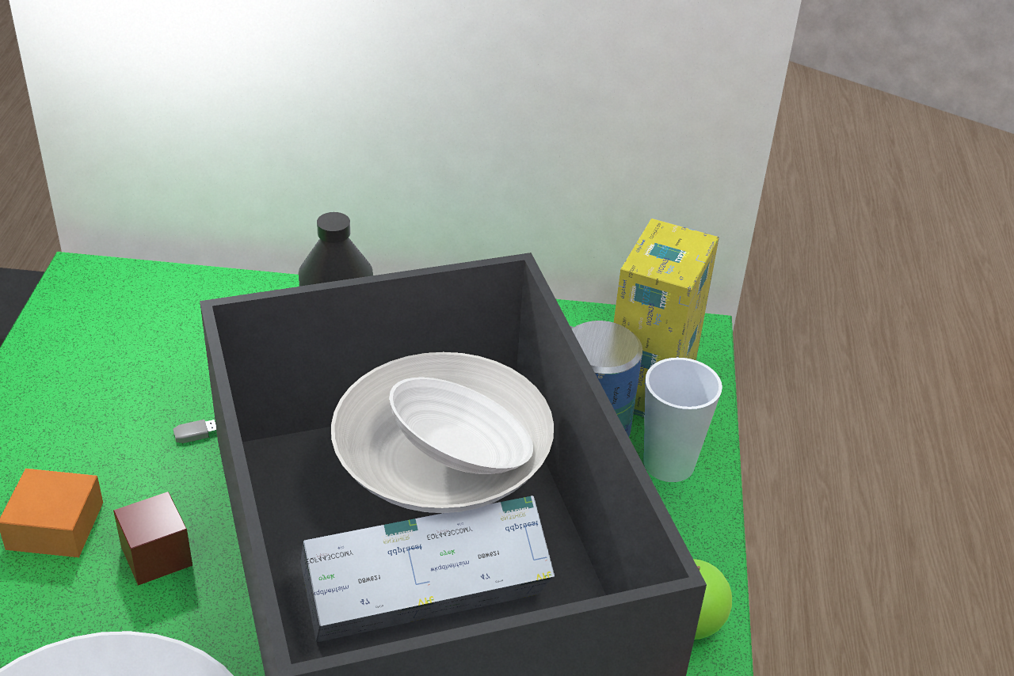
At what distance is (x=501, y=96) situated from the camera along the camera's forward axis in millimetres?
1328

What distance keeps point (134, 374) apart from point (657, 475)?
20.62 inches

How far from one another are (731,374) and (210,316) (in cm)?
53.8

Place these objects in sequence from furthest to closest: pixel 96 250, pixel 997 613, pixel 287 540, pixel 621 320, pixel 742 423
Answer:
pixel 742 423 → pixel 997 613 → pixel 96 250 → pixel 621 320 → pixel 287 540

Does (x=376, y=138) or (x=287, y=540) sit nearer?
(x=287, y=540)

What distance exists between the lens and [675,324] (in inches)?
48.07

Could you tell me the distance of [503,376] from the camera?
1.178 meters

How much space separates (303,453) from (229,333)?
146 mm

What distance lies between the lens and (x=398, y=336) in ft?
4.017

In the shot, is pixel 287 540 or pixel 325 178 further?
pixel 325 178

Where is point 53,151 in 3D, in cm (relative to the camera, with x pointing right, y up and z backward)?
(-48.4, 19.9, -142.0)

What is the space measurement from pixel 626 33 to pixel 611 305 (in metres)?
0.306

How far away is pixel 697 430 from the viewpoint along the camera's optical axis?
1.192 metres

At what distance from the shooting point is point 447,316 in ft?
4.023

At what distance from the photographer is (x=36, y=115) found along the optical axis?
1.393 metres

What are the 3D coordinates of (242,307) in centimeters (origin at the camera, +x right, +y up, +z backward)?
(-22.9, 2.6, -114.9)

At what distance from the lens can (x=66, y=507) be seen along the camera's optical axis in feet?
3.721
